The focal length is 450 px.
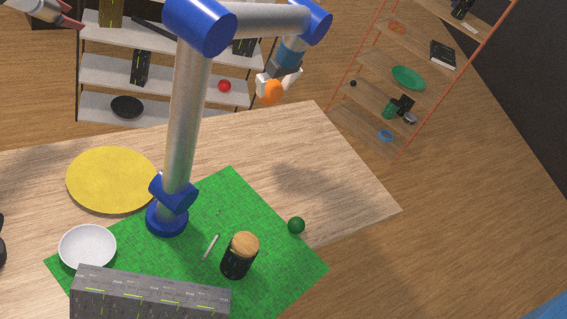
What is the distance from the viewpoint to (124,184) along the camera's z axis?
1.217 metres

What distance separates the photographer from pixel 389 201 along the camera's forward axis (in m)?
1.526

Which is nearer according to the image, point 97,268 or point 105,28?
point 97,268

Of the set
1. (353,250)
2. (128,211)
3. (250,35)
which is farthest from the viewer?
(353,250)

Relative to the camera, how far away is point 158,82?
219.4cm

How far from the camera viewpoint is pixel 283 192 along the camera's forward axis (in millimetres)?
1396

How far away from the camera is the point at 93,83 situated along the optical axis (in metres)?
2.048

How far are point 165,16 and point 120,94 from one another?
6.038ft

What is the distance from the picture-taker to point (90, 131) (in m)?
2.177

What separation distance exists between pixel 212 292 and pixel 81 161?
0.567m

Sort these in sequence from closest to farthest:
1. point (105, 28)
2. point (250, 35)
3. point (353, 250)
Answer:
point (250, 35) < point (105, 28) < point (353, 250)

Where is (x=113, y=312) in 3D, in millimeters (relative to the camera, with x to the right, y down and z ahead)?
(-331, 298, 880)

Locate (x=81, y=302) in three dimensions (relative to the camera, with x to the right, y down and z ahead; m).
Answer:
(-0.380, 0.270, 0.853)

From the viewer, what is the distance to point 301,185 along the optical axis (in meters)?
1.439

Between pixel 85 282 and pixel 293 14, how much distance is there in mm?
651

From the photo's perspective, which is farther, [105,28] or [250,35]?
[105,28]

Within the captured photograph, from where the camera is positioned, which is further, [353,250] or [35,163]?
[353,250]

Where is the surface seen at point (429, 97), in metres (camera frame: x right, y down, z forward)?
(0.825, -0.353, 2.558)

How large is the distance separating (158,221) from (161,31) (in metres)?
1.181

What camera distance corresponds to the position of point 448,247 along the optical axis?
246.0 centimetres

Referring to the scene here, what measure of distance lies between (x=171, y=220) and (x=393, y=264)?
1441mm

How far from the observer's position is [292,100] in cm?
288.6

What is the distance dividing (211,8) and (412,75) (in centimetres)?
215.4
